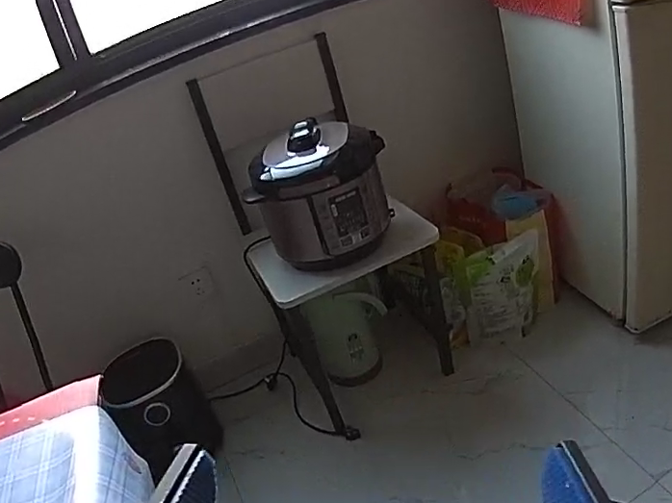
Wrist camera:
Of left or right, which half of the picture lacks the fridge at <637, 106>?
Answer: left
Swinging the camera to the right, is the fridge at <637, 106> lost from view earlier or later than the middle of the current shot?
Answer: later
